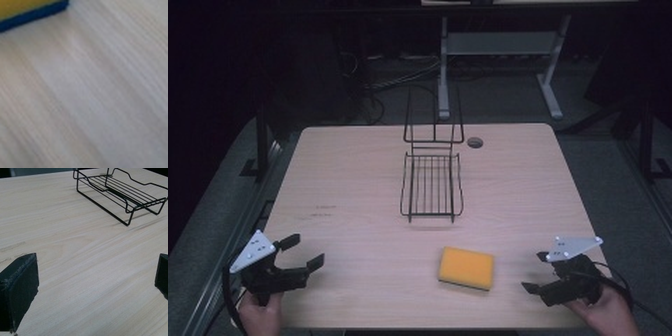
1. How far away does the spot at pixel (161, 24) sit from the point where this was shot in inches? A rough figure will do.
Approximately 7 inches.
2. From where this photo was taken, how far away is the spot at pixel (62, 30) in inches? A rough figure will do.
7 inches, roughly.
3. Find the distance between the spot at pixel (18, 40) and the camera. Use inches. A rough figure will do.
It's about 6 inches away.
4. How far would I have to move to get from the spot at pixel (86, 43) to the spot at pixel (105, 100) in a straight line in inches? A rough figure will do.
Roughly 1 inch in a straight line.
